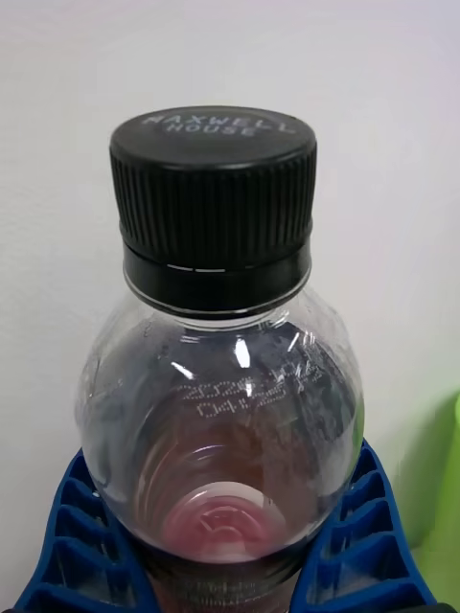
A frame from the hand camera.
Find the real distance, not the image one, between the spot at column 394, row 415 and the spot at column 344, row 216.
roughly 0.19 m

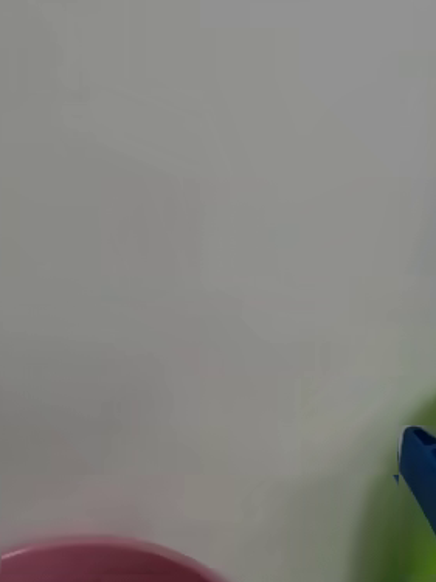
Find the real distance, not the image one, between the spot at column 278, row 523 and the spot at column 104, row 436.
roughly 0.15 m

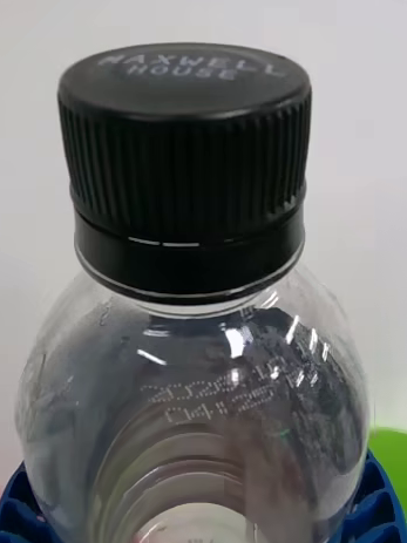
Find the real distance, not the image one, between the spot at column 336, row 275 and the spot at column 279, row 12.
roughly 0.19 m

